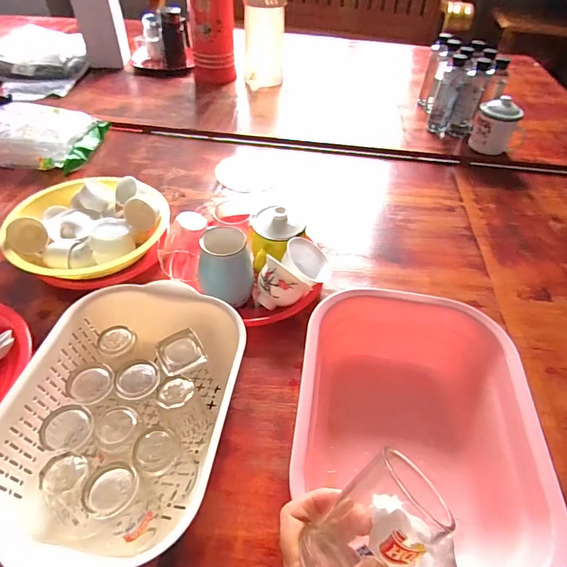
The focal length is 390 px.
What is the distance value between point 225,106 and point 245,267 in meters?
0.690

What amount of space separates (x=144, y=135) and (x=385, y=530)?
3.214ft

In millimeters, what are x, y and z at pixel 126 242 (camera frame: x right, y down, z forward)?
(-257, -67, 639)

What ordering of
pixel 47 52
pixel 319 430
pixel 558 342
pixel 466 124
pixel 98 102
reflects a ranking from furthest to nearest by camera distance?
1. pixel 47 52
2. pixel 98 102
3. pixel 466 124
4. pixel 558 342
5. pixel 319 430

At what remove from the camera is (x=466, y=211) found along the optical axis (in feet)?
2.646

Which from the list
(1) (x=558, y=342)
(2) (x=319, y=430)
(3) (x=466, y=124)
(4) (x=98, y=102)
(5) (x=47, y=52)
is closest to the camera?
(2) (x=319, y=430)

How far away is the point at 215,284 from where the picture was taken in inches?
22.60

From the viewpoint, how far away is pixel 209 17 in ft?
3.568

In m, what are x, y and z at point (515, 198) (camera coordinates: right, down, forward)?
(0.508, -0.187, 0.852)

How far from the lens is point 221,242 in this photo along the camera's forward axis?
555 mm

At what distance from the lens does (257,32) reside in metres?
1.134

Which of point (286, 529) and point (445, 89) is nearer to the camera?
point (286, 529)

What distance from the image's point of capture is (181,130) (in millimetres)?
998

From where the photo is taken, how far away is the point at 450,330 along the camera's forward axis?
0.499 metres

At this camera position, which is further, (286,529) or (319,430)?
(319,430)

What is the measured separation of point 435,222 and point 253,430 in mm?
552

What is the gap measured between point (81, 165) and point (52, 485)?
0.720 meters

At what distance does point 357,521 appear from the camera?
259 millimetres

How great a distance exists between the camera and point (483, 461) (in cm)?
42.7

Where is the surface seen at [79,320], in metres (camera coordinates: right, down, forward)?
(-0.254, 0.046, 0.485)

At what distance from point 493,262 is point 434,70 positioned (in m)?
0.649

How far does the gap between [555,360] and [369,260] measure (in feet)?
1.006

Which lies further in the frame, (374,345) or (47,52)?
(47,52)
